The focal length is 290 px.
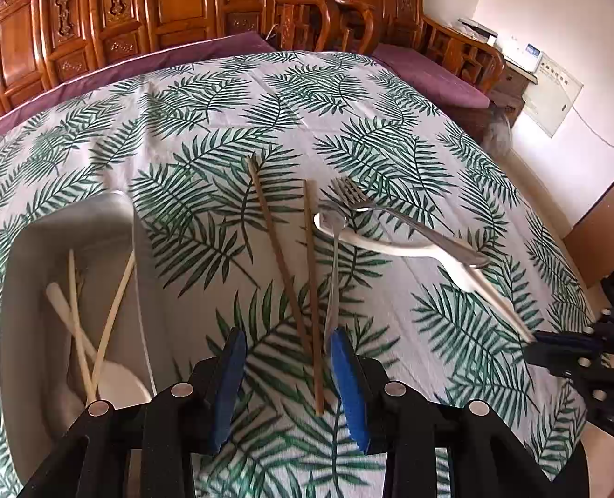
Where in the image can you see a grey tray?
[33,245]

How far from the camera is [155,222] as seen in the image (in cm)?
22.8

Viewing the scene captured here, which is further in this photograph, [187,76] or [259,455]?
[187,76]

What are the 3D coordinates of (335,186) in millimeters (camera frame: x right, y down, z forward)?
(29, -63, 281)

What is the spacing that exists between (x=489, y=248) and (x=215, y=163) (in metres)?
0.307

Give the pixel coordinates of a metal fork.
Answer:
[431,235]

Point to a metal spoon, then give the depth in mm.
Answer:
(334, 306), 209 mm

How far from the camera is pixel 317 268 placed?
22.5 cm

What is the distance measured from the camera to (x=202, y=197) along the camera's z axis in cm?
25.0

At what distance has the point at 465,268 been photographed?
0.223m

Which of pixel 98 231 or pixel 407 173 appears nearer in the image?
pixel 98 231

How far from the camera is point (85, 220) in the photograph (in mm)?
178

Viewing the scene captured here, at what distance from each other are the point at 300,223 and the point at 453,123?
0.385 metres

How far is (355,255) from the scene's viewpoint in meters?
0.238

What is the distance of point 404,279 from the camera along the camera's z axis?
232 mm

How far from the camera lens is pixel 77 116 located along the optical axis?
321mm

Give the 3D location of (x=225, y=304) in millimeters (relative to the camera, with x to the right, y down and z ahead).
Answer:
(-58, 39, 198)

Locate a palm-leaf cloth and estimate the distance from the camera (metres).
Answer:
(206, 134), 0.305 metres

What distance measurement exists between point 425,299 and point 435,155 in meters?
0.226

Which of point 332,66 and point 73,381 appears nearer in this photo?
point 73,381

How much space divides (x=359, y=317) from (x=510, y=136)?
5.868 ft
